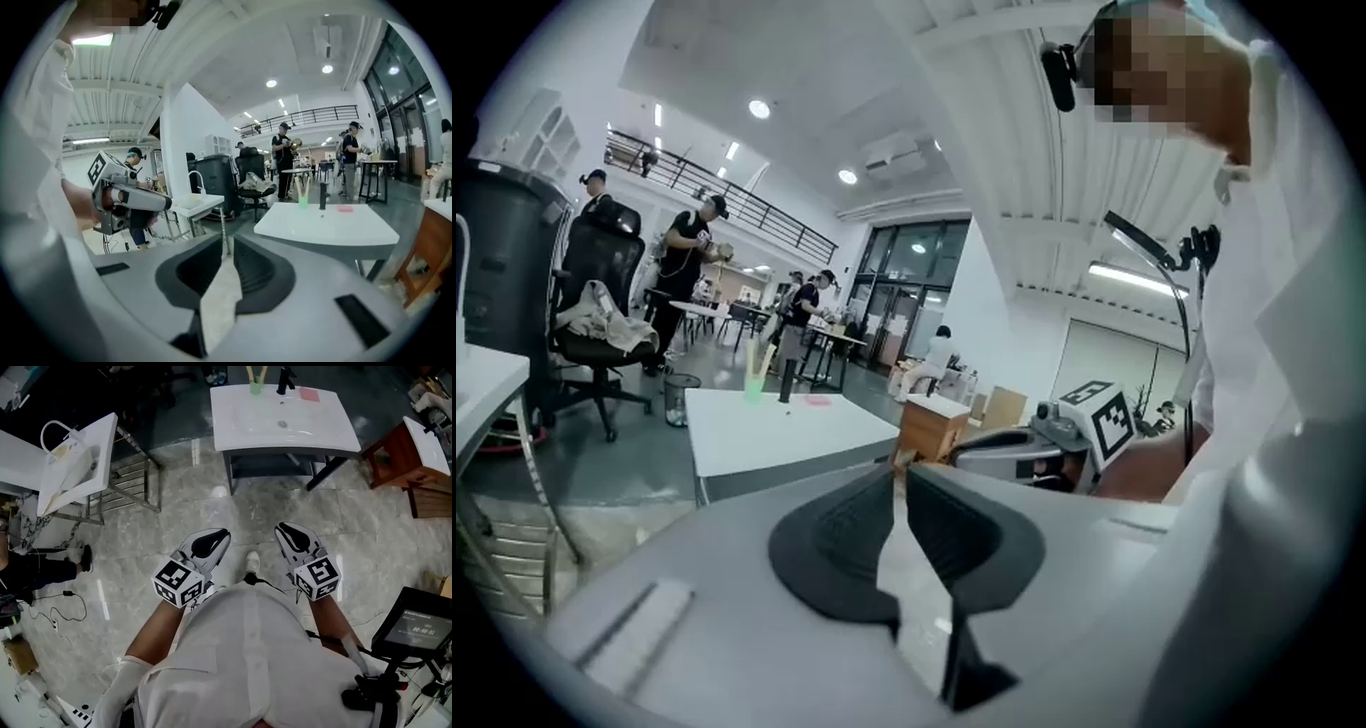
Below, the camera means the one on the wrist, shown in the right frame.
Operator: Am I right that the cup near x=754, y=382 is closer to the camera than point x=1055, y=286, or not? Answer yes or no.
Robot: yes
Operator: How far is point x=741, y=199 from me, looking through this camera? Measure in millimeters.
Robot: I'd say 3971 millimeters.
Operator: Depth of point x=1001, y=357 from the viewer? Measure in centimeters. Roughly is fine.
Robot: The camera is 376 centimeters from point x=1001, y=357.
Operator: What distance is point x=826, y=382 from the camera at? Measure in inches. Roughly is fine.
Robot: About 113 inches.
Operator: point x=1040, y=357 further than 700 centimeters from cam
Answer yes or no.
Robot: no
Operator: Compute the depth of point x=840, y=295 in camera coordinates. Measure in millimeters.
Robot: Looks like 5951 millimeters.
